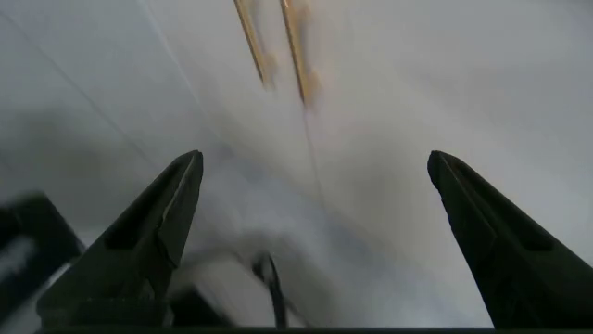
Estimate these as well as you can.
I'm trying to tell which is farther from the camera, the point at (159, 100) or the point at (363, 177). Reply in plain English.
Answer:
Measured from the camera, the farther of the point at (159, 100) and the point at (363, 177) is the point at (159, 100).
I'm trying to tell which is farther from the camera, the point at (348, 15) or the point at (501, 34). Reply in plain English.
Answer:
Measured from the camera, the farther of the point at (348, 15) and the point at (501, 34) is the point at (348, 15).
I'm trying to tell which is farther from the camera, the point at (476, 128) or the point at (301, 251). Reply in plain English.
Answer:
Measured from the camera, the farther of the point at (476, 128) and the point at (301, 251) is the point at (301, 251).
distance camera the point at (374, 276)
(in centimetres) Reply in plain English.
Answer:
The point at (374, 276) has a depth from the camera of 78.8 cm.
Please give distance of the point at (159, 100) from the point at (348, 15). (in centimetres) Reply in plain English.
Answer:
The 3D distance between the point at (159, 100) and the point at (348, 15) comes to 65.2 cm.
Checking: how far is the point at (301, 251) from the point at (476, 128) (centimetres)? Reply in plain English.
Answer:
The Euclidean distance from the point at (301, 251) to the point at (476, 128) measures 66.0 cm.
